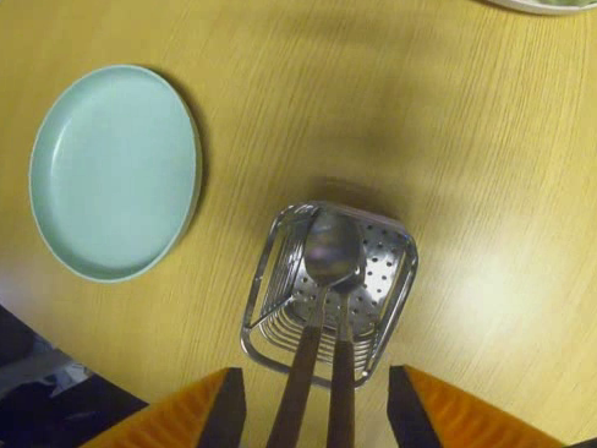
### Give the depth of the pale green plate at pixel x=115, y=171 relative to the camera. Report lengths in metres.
roughly 0.335 m

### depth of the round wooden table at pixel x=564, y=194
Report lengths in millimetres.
roughly 241 mm

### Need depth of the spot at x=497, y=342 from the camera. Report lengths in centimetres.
roughly 25.6 cm

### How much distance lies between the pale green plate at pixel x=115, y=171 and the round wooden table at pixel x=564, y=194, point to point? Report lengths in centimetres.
roughly 36.9 cm

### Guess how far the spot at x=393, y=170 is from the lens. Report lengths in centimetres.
roughly 27.6 cm

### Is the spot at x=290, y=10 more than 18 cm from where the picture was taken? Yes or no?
yes

